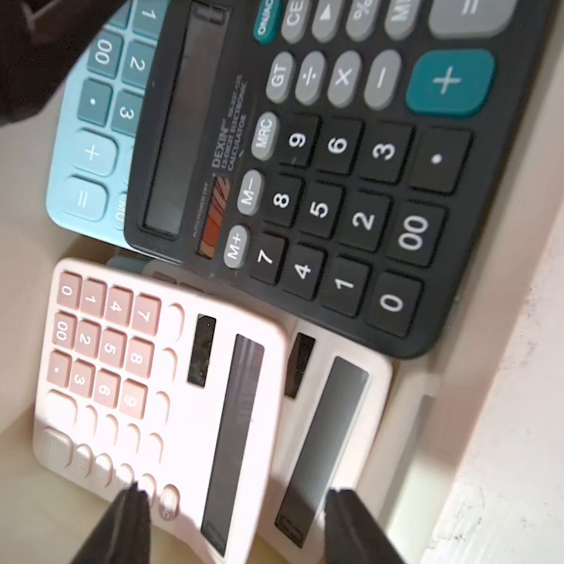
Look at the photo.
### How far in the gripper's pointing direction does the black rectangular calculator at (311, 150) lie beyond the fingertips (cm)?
9.5 centimeters from the fingertips.

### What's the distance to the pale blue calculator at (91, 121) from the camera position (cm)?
I'd estimate 19.3 centimeters.

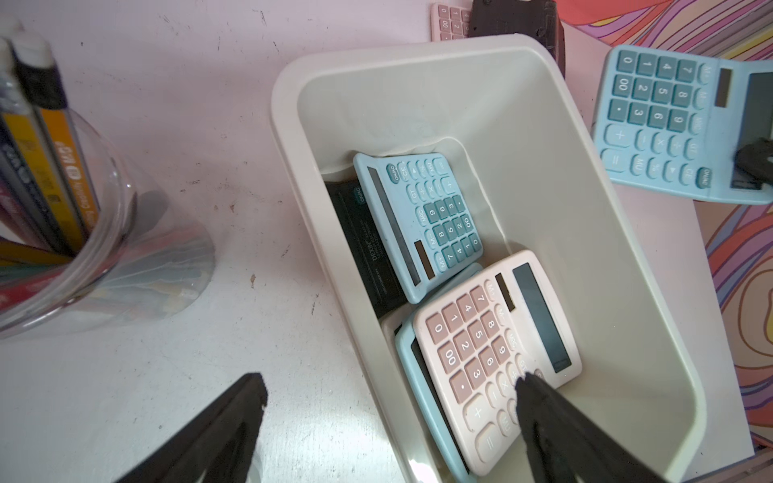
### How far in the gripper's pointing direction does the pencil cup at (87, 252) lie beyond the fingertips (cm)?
1.4 centimeters from the fingertips.

